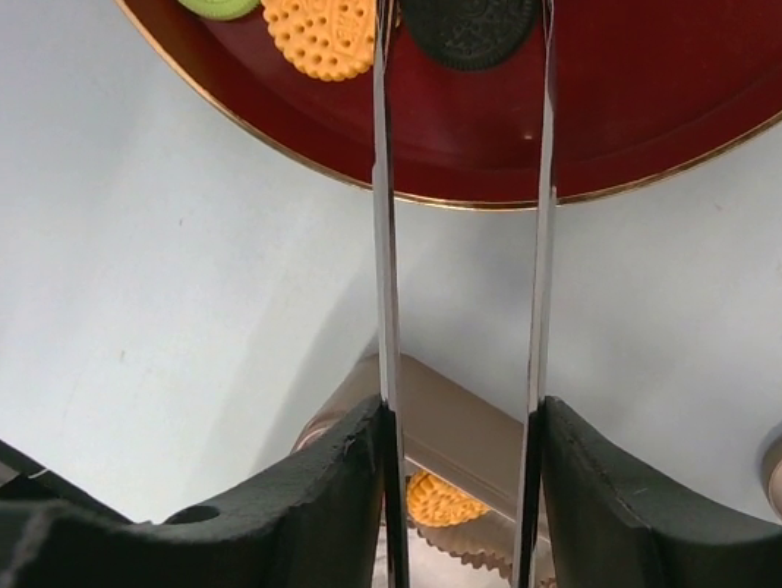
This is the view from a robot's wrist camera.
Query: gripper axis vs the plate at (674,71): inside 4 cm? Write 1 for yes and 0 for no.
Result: 0
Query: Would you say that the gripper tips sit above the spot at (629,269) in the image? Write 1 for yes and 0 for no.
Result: 0.
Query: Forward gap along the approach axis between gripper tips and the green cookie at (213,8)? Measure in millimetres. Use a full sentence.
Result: Only counting the approach direction, the green cookie at (213,8) is forward of the fingertip plane by 133 mm.
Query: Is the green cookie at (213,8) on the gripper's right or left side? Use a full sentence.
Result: To reach the green cookie at (213,8), the hand has to go left.
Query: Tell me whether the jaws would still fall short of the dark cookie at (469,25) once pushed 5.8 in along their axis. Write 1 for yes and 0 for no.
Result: 0
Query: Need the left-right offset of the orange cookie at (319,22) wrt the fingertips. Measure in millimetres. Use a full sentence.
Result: Measured sideways from the fingers, the position of the orange cookie at (319,22) is 49 mm left.
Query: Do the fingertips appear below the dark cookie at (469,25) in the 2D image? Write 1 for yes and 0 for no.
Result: 1.
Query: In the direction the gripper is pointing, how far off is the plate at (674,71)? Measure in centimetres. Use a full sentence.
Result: Along the tool axis, the plate at (674,71) sits beyond the tool tip by 10.4 cm.
